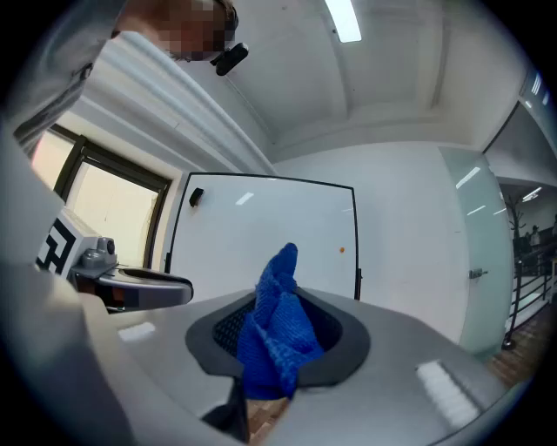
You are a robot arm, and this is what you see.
Next: the spot at 278,326 or the spot at 351,135, which is closer to the camera?
The spot at 278,326 sits closer.
Less than 4 centimetres from the camera: is that where the blue cloth @ 277,300 is? True or false?
False.
Find out if the spot at 231,264 is farther than 100 centimetres from the camera
True or false?
False.
Estimate how far from the lens the whiteboard @ 262,236 is. Report lengths in centimetres. No need to be exact.
That's 78 centimetres.
how far away is the blue cloth @ 277,300 from the whiteboard @ 262,236
Report lengths in centimetres. No need to be exact.
Looks like 70 centimetres.
Say which is nearer to the lens: the spot at 169,202 or the spot at 323,212.
the spot at 323,212
distance camera the spot at 362,149
Report lengths in centimetres. No need to be exact.
It's 135 centimetres away.
Please report the distance between the lens and the spot at 346,182. Report lengths in centimetres. No need to be exact.
136 centimetres or so.
